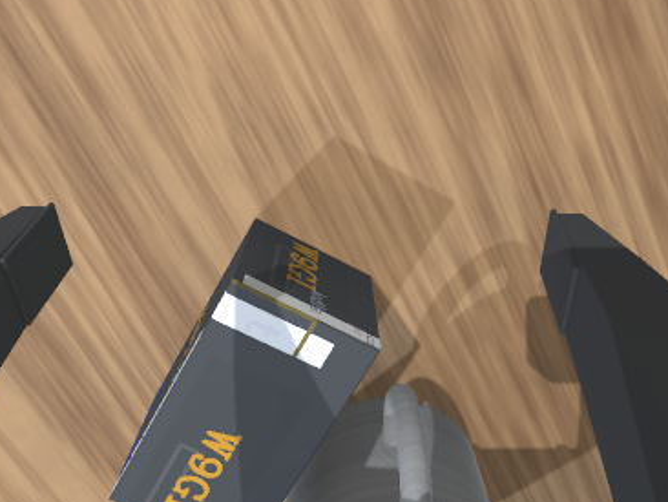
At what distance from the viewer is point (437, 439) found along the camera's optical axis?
267 millimetres

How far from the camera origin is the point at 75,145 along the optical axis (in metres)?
0.240

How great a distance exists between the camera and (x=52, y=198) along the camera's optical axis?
0.814ft

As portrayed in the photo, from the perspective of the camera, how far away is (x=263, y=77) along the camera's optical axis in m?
0.229

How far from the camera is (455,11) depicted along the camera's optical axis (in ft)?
0.718

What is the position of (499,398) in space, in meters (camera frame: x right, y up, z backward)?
(0.077, -0.066, -0.286)

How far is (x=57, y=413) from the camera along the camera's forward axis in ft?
0.942

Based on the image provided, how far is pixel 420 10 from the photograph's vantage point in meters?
0.219

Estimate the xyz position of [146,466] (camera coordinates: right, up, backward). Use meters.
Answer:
(-0.063, -0.072, -0.224)

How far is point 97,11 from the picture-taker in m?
0.220
